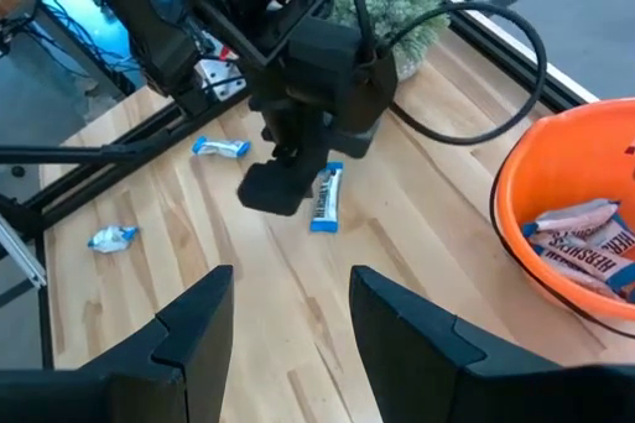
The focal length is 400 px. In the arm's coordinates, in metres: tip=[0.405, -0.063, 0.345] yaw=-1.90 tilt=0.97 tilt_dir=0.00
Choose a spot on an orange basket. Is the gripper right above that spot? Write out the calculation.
Orange basket: pixel (576, 162)
Going straight down, the gripper lands at: (429, 409)
Offset right in the image ≈ 0.164 m
Offset up in the image ≈ 0.179 m
Image right, in the arm's axes = (cos(yaw), sin(yaw)) = (cos(-1.90), sin(-1.90)) = (-0.323, -0.946)
Image up, in the arm's axes = (-sin(yaw), cos(yaw)) = (0.946, -0.323)
Move = offset right × image right + offset up × image up = 0.164 × (-0.323, -0.946) + 0.179 × (0.946, -0.323) = (0.116, -0.213) m
Goal = tip + move = (0.405, -0.063) + (0.116, -0.213) = (0.521, -0.276) m
Length of the move = √(0.116² + (-0.213)²) = 0.243 m
Lined up (within 0.02 m)? 0.243 ≥ 0.02, so no
